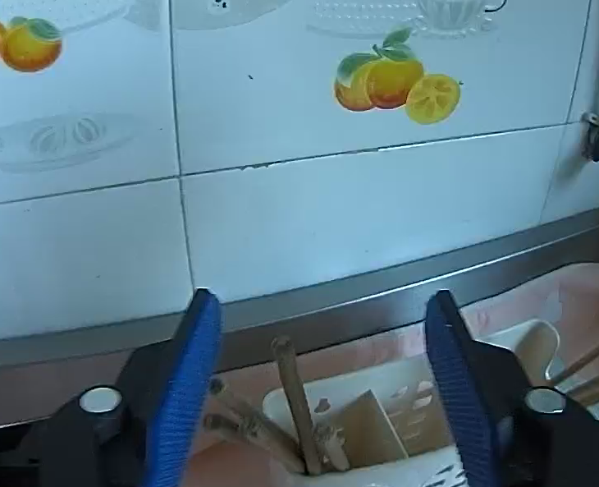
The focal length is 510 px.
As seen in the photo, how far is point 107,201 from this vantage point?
292mm

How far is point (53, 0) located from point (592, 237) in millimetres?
513

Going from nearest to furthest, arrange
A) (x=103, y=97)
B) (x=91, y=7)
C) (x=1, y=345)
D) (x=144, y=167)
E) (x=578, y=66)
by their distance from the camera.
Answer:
(x=91, y=7) < (x=103, y=97) < (x=144, y=167) < (x=1, y=345) < (x=578, y=66)

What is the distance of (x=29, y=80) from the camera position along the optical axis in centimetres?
23.4

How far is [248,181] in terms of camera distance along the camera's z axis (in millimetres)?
318

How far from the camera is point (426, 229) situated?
40.0 centimetres

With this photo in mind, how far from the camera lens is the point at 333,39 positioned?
282 mm

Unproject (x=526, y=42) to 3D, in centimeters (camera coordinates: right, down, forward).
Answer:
(17.1, -14.7, 33.0)

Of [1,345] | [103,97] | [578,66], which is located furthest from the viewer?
[578,66]

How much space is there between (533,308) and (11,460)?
0.48 m

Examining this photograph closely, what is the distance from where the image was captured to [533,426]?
7.9 centimetres

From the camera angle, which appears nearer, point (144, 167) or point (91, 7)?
point (91, 7)

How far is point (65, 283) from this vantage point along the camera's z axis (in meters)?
0.31

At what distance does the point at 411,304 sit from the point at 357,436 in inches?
5.46

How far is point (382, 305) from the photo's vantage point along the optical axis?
1.290 ft

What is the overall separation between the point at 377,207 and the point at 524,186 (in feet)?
0.50

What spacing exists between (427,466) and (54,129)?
274 millimetres

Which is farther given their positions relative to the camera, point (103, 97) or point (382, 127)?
point (382, 127)

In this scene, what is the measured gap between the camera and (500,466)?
7.7 cm

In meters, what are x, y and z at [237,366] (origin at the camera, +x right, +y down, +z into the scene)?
(-0.047, 0.093, 0.372)

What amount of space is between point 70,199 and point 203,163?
0.09 metres

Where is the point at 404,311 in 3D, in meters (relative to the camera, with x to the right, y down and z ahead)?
(0.085, 0.057, 0.405)
